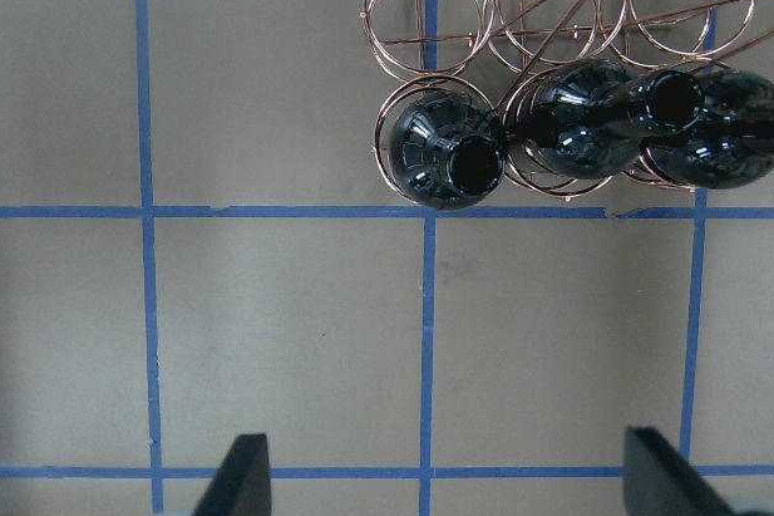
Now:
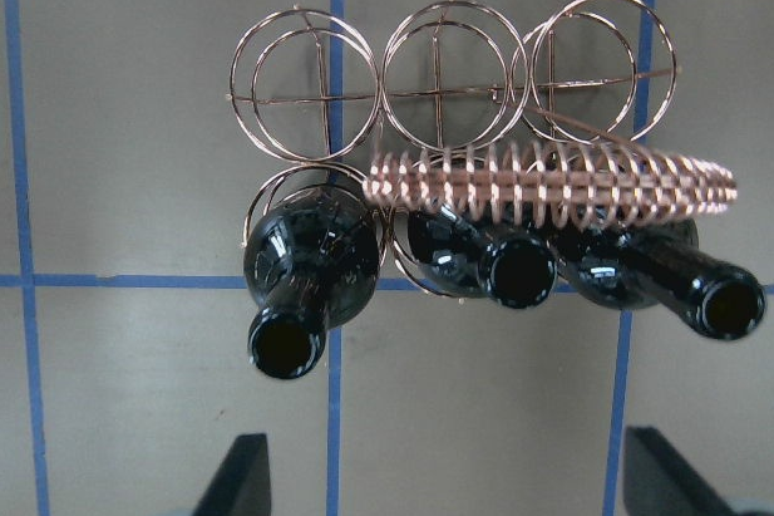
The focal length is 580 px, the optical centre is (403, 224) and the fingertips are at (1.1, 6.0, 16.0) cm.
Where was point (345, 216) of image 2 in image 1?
[478, 104]
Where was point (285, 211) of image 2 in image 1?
[418, 106]
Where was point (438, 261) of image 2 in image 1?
[563, 143]
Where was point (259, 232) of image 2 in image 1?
[399, 129]
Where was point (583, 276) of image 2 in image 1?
[689, 159]
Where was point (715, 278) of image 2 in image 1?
out of view
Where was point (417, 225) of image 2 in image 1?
[541, 114]
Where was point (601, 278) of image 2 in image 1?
[706, 156]
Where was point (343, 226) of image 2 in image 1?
[478, 112]
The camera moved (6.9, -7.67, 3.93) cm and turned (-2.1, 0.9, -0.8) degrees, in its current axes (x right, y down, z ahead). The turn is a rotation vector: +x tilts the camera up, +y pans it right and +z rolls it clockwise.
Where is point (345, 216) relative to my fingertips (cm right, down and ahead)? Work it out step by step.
Same point in image 1: (478, 104)
Lens distortion: small
With the camera's turn undone = (478, 104) rotated by (2.1, -0.9, 0.8) degrees = (471, 83)
Disparity in y = 83 - 216 = -133 px
Pixels from centre = 83 - 224 = -141 px
Depth = (focal length * move down - pixels from centre * move ahead) / disparity = (580 * (-7.67) - (-141) * 3.93) / (-133) = (-4448.6 - (-554.13)) / (-133) = -3894.47 / (-133) = 29.3 cm
Right of the camera = (x - centre x) * depth / focal length = (345 - 403) * 29.3 / 580 = -2.9 cm
Down from the camera = (y - centre y) * depth / focal length = (216 - 224) * 29.3 / 580 = -0.4 cm
Offset = (right, down, depth) - fingertips = (-2.9, -0.4, 29.3) - (1.1, 6.0, 16.0) = (-4.0, -6.4, 13.3) cm
Between the fingers? no
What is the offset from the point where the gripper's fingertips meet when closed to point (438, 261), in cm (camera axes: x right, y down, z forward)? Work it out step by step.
Same point in image 1: (563, 143)
Lens distortion: small
With the camera's turn undone = (563, 143) rotated by (2.1, -0.9, 0.8) degrees = (555, 124)
Disparity in y = 124 - 261 = -137 px
Pixels from centre = 124 - 224 = -100 px
Depth = (focal length * move down - pixels from centre * move ahead) / disparity = (580 * (-7.67) - (-100) * 3.93) / (-137) = (-4448.6 - (-393)) / (-137) = -4055.6 / (-137) = 29.6 cm
Right of the camera = (x - centre x) * depth / focal length = (438 - 403) * 29.6 / 580 = 1.8 cm
Down from the camera = (y - centre y) * depth / focal length = (261 - 224) * 29.6 / 580 = 1.9 cm
Offset = (right, down, depth) - fingertips = (1.8, 1.9, 29.6) - (1.1, 6.0, 16.0) = (0.7, -4.1, 13.6) cm
Between the fingers? no
